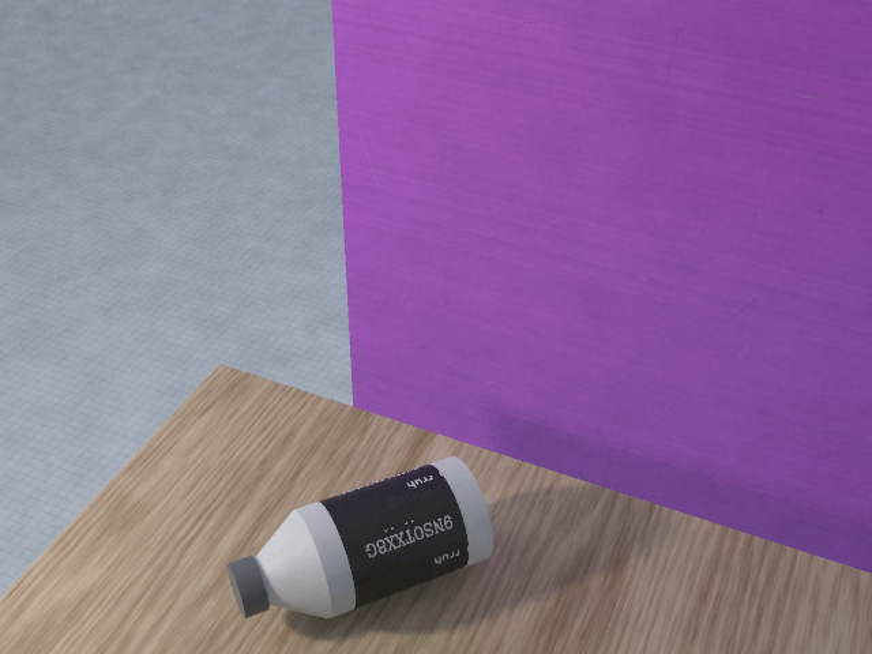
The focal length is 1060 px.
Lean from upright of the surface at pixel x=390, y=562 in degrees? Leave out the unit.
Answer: 27
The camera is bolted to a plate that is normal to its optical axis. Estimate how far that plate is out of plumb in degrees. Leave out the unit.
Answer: 39
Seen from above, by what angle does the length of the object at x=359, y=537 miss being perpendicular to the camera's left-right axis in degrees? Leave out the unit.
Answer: 64
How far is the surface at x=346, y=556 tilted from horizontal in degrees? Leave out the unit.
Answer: 43
